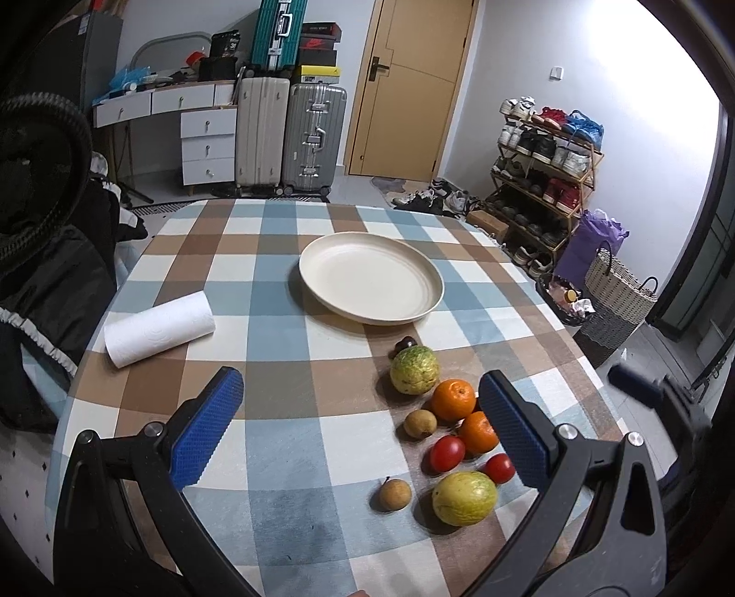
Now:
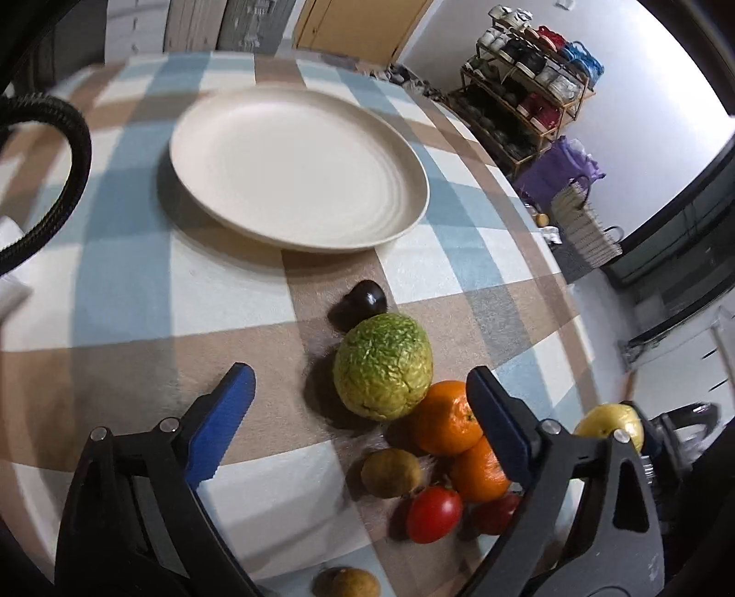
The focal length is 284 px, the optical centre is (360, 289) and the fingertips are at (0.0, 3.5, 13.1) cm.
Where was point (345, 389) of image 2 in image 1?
[394, 374]
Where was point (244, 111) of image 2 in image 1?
[334, 249]
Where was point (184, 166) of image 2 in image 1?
[308, 281]
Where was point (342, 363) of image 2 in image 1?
[393, 366]
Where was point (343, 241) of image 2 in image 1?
[395, 317]
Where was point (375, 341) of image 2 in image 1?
[407, 352]
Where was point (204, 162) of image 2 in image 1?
[316, 280]
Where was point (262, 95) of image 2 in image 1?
[342, 239]
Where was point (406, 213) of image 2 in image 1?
[431, 302]
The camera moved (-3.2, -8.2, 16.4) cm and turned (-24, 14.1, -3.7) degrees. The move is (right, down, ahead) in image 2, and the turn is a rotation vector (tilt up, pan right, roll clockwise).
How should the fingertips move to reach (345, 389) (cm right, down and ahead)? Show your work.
Same point in image 1: (394, 374)
Lens distortion: small
Without the rotation = (394, 374) rotated by (24, -14.1, 3.7) degrees = (321, 252)
Shift in y = 252 − 389 = -137 px
Pixels from centre = 252 − 289 = -37 px
Depth = (focal length × move down − pixels from centre × move ahead) ÷ shift = (284 × (-8.2) − (-37) × 16.4) ÷ (-137) = (-2328.8 − (-606.8)) ÷ (-137) = -1722 ÷ (-137) = 12.6 cm
Right of the camera ≈ -0.7 cm
Down from the camera ≈ 4.7 cm
Offset = (right, down, depth) − fingertips = (-0.7, 4.7, 12.6) − (0.0, 3.5, 13.1) = (-0.7, 1.2, -0.5) cm
Between the fingers? maybe
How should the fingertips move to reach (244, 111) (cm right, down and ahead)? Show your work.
Same point in image 1: (334, 249)
Lens distortion: too large to triangulate
Estimated depth ≈ 21.6 cm
Right of the camera ≈ -11.1 cm
Down from the camera ≈ -17.1 cm
Offset = (right, down, depth) − fingertips = (-11.1, -17.1, 21.6) − (0.0, 3.5, 13.1) = (-11.1, -20.6, 8.5) cm
Between the fingers? no
